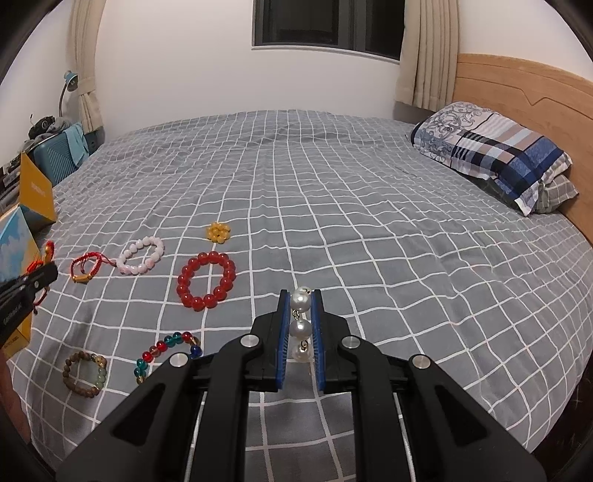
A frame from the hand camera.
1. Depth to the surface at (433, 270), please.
25.8 cm
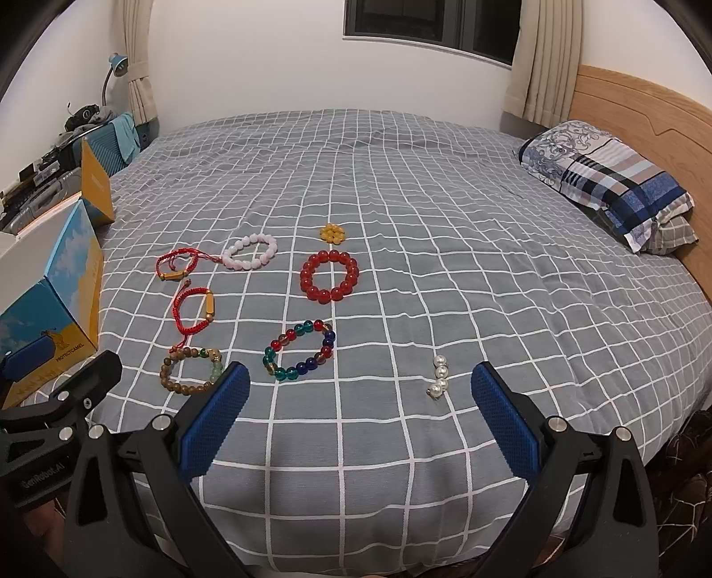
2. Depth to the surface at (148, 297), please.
26.4 cm
